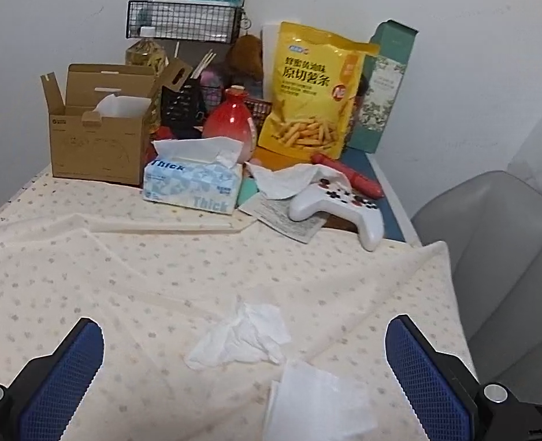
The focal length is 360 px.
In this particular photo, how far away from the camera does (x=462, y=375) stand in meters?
0.077

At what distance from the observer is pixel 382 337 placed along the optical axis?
0.399 metres

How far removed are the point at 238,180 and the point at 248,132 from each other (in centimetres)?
13.7

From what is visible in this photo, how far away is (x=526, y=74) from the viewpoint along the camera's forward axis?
2.687 ft

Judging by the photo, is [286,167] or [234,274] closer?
[234,274]

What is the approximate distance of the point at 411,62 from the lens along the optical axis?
2.782 feet

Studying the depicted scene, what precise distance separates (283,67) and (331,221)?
1.118 ft

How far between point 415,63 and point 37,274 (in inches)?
38.15

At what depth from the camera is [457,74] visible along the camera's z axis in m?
0.852

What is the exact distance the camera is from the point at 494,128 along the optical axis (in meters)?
0.927

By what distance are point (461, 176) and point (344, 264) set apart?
76.2 cm

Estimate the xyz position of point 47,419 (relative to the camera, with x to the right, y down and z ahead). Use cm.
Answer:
(-5.3, 4.9, 6.4)

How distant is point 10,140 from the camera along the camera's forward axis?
3.246 ft

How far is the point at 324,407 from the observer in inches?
11.95

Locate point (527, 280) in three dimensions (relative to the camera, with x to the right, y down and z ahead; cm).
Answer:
(49.0, 11.1, 53.9)

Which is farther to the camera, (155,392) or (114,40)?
(114,40)

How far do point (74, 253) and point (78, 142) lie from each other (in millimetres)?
205

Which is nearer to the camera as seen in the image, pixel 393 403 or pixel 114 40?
pixel 393 403

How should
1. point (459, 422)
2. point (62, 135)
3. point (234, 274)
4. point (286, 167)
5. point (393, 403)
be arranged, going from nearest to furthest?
point (459, 422)
point (393, 403)
point (234, 274)
point (62, 135)
point (286, 167)

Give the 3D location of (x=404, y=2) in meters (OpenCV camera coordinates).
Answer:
(0.361, -0.566, 0.761)

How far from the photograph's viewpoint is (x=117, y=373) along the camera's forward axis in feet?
0.936

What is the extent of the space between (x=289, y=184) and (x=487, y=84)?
0.745 metres

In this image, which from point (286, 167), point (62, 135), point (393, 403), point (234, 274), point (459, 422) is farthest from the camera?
point (286, 167)
